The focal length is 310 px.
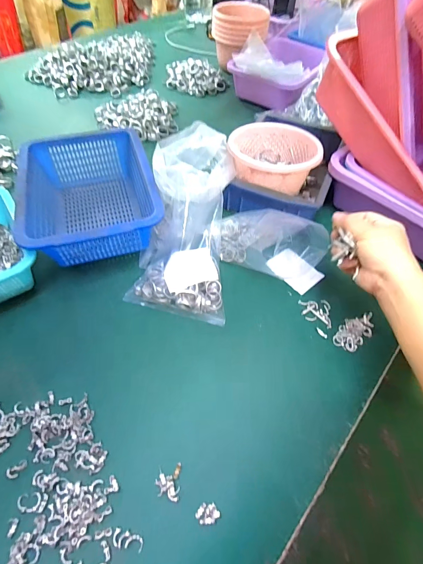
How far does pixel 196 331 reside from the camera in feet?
1.321

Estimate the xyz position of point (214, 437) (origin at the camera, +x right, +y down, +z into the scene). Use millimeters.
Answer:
(3, 169, 331)

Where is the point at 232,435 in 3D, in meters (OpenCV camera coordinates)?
(0.023, 0.168, 0.332)

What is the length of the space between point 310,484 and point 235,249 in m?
0.315

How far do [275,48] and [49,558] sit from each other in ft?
3.717

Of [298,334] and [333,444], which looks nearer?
[333,444]

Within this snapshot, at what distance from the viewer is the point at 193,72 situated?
80.7 centimetres

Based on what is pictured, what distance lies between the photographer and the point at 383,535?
0.840 metres

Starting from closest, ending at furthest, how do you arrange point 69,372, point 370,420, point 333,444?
point 333,444
point 69,372
point 370,420

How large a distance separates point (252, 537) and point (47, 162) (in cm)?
59.3

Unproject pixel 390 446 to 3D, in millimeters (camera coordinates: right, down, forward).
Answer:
(558, 513, 950)

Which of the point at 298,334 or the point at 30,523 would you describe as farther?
the point at 298,334

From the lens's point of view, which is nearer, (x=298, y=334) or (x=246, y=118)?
(x=298, y=334)

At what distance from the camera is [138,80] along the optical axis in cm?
81.0

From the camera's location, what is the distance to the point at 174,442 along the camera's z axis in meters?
0.329

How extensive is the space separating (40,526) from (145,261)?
0.328m

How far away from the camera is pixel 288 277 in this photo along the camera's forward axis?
18.40 inches

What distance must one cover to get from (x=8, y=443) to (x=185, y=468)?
0.627ft

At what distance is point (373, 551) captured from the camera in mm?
824

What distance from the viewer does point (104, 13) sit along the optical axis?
2.025 meters

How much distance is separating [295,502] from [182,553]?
0.378 feet

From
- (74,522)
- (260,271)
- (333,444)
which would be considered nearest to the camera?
(74,522)

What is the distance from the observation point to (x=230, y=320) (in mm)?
417
